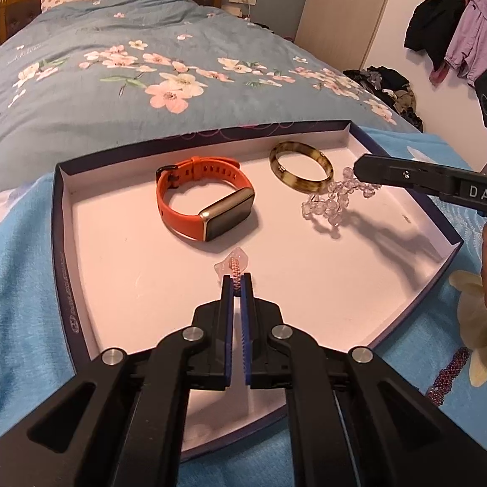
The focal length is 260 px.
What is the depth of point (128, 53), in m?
0.530
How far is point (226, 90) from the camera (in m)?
0.465
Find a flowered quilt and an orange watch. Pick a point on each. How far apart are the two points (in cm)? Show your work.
Flowered quilt: pixel (137, 49), depth ≈ 57.1 cm
Orange watch: pixel (232, 209), depth ≈ 16.0 cm
Offset across the image ≈ 52.6 cm
Depth offset = 57.1 − 16.0 = 41.1 cm
Straight-line distance = √(offset across the image² + depth offset²) = √(52.6² + 41.1²) = 66.8 cm
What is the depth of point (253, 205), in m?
0.196
